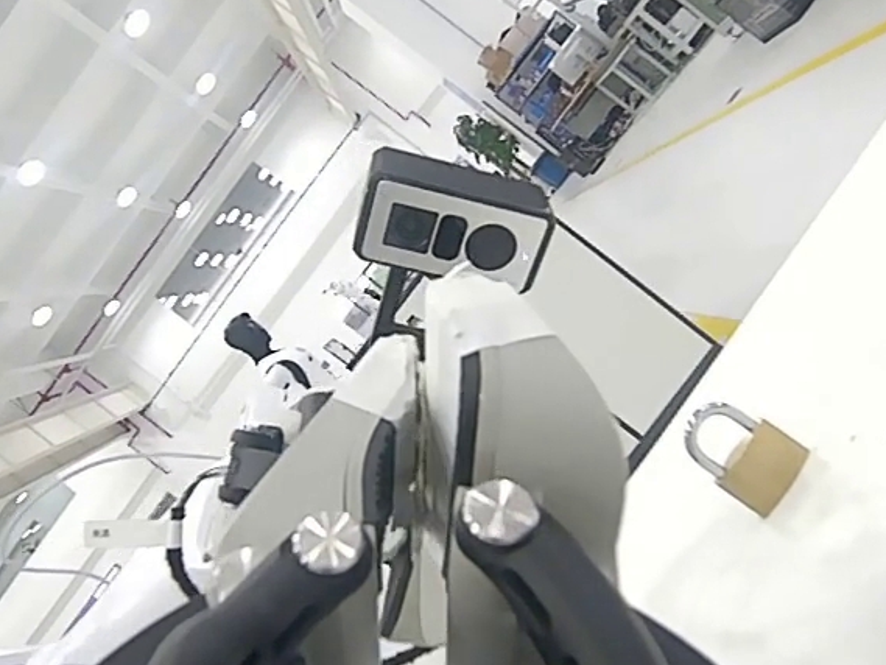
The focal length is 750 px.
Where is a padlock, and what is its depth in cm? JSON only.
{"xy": [762, 469], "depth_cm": 39.7}
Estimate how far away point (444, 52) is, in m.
5.139
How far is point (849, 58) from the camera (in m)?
3.104
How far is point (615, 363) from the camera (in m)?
2.347
